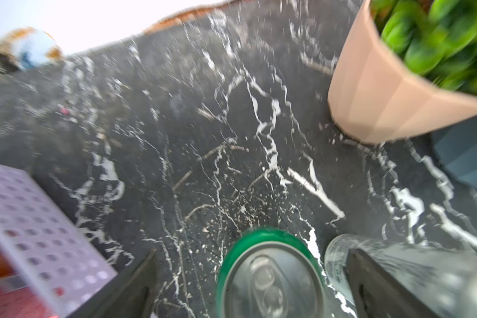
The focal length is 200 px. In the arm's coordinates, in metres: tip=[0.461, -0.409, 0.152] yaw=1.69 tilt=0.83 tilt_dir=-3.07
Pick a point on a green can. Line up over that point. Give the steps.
Green can: at (269, 289)
Spot straight below the gripper: (253, 255)
Error right in the picture ≈ 0.008 m
Error up in the picture ≈ -0.015 m
Picture right, in the arm's axes = (cos(yaw), sin(yaw)) = (cos(1.69), sin(1.69)) = (-0.119, 0.993)
Picture up, in the arm's axes = (-sin(yaw), cos(yaw)) = (-0.993, -0.119)
Move = error right × picture right + error up × picture up = 0.008 × (-0.119, 0.993) + (-0.015) × (-0.993, -0.119) = (0.014, 0.010) m
Target = tip + move = (0.461, -0.409) + (0.014, 0.010) = (0.475, -0.399) m
Distance to move = √(0.014² + 0.010²) = 0.017 m
Lined up before the move (within 0.02 m)? 0.017 < 0.02, so yes
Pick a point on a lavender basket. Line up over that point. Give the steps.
Lavender basket: at (65, 271)
Spot straight below the gripper: (253, 255)
Error right in the picture ≈ -0.143 m
Error up in the picture ≈ -0.016 m
Picture right, in the arm's axes = (cos(yaw), sin(yaw)) = (cos(1.69), sin(1.69)) = (-0.119, 0.993)
Picture up, in the arm's axes = (-sin(yaw), cos(yaw)) = (-0.993, -0.119)
Move = error right × picture right + error up × picture up = -0.143 × (-0.119, 0.993) + (-0.016) × (-0.993, -0.119) = (0.033, -0.140) m
Target = tip + move = (0.461, -0.409) + (0.033, -0.140) = (0.494, -0.549) m
Distance to move = √(0.033² + (-0.140)²) = 0.144 m
Lined up before the move (within 0.02 m)? 0.144 ≥ 0.02, so no
